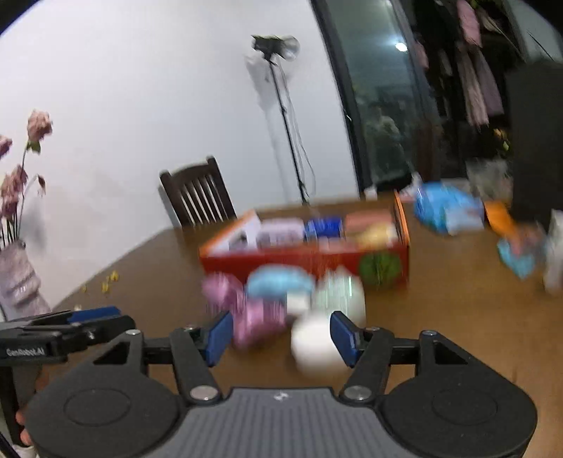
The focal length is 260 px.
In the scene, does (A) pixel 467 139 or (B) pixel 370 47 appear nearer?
(B) pixel 370 47

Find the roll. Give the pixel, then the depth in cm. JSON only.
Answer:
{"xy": [316, 347], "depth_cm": 23.3}

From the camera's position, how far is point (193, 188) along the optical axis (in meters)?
1.12

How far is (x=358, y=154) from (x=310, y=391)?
2.03 meters

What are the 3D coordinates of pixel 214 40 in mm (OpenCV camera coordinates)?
(-444, -1395, 1235)

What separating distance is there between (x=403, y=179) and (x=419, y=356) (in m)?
1.74

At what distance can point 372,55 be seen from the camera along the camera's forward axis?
145.3 cm

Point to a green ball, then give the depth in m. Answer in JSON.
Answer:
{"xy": [380, 269], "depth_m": 0.327}

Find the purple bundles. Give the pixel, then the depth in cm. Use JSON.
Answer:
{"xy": [253, 317], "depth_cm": 28.7}

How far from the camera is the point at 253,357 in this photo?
11.24 inches

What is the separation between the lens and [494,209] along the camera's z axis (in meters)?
0.40

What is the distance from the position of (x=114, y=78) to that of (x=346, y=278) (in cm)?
112.5

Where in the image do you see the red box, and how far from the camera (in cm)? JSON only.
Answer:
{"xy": [302, 259], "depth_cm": 35.6}

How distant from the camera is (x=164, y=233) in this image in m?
0.96

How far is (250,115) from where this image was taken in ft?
5.46

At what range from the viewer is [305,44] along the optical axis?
4.809ft

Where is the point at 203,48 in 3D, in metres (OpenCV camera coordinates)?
(-0.474, -1.250, 1.165)

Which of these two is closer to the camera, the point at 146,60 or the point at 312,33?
the point at 146,60

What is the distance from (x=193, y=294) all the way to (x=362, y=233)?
1.078 feet

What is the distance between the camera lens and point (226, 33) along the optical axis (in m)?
1.34

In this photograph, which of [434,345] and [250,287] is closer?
[434,345]
